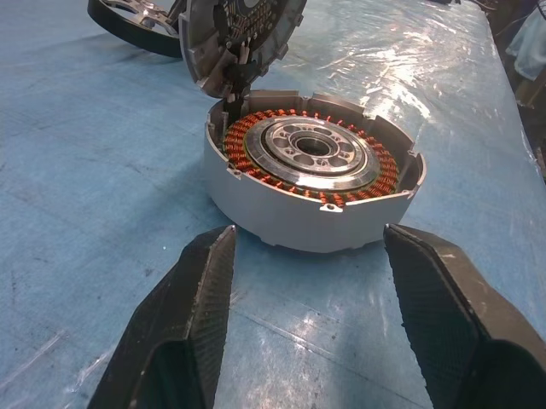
Okay, how far behind the point at (243, 345) does the point at (154, 19) sit? Reply in plain English.
Answer:
Roughly 16.0 cm farther from the camera.
How far from the camera would you say the point at (376, 87) is? Reply in plain English.
Answer:
29.6 cm or so.
Am I right that the point at (142, 163) is closer to the camera than the point at (73, 341), or not? Yes or no?
Answer:
no
Find the depth of the point at (34, 277). Reply in plain English.
Answer:
I'd say 11.3 cm.
How far does the camera sit from the point at (362, 39)? Reply in plain English.
Answer:
That's 41.3 cm.
For the log: distance between the point at (73, 341) and the point at (362, 39)? Reply in plain English.
Answer:
It's about 43.5 cm.
